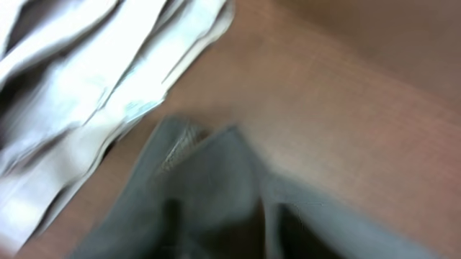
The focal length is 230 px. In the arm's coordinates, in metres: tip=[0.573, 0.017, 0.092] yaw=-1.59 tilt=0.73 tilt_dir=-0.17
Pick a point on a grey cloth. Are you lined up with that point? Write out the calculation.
Grey cloth: pixel (205, 207)
Where the gripper would land, going straight down: (214, 203)
Offset right in the picture: about -0.007 m
Offset up in the picture: about -0.003 m
Picture right, in the arm's axes = (cos(yaw), sin(yaw)) = (cos(-1.59), sin(-1.59)) = (-0.019, -1.000)
Picture up, in the arm's axes = (-sin(yaw), cos(yaw)) = (1.000, -0.019)
Move = offset right * picture right + offset up * picture up = -0.007 * (-0.019, -1.000) + (-0.003) * (1.000, -0.019) = (-0.003, 0.007) m
New position = tip + move = (0.573, 0.017) + (-0.003, 0.007) = (0.570, 0.024) m
Length of the move = sqrt((-0.003)^2 + 0.007^2) = 0.008 m
Lined up (within 0.02 m)? 0.008 < 0.02, so yes
